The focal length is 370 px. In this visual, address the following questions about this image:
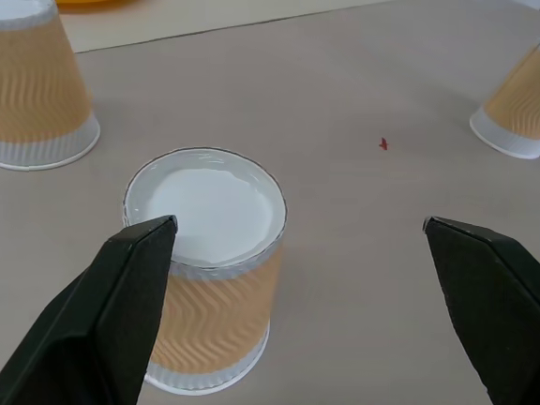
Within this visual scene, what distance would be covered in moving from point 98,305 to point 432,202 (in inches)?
9.92

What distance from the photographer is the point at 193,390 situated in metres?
0.156

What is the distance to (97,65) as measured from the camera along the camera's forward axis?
0.310 metres

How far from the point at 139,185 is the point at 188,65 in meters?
0.246

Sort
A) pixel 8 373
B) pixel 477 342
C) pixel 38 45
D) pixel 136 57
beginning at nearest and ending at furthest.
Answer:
1. pixel 8 373
2. pixel 477 342
3. pixel 38 45
4. pixel 136 57

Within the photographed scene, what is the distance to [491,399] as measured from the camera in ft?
0.239

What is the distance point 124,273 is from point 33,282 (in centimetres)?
13.9

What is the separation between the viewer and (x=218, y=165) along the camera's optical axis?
133mm

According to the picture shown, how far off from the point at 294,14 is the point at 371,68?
0.448 feet

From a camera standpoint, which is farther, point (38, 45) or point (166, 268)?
point (38, 45)

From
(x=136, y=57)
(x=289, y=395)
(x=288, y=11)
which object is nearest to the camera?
(x=289, y=395)

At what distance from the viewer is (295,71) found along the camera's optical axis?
1.185 feet

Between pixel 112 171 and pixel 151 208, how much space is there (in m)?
0.134

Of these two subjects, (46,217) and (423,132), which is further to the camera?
(423,132)

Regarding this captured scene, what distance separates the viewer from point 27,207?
204mm

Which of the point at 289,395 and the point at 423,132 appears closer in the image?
the point at 289,395

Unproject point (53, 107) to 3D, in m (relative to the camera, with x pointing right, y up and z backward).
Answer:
(-0.124, 0.055, -0.210)

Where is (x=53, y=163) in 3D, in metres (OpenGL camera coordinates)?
(-0.134, 0.024, -0.227)

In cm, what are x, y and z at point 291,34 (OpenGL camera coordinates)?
(2.4, 19.1, -41.8)

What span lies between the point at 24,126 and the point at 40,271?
0.282 feet

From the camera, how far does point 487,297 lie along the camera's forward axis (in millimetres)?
75

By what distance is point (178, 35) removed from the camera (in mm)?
371

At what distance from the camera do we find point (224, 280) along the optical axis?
0.112 m
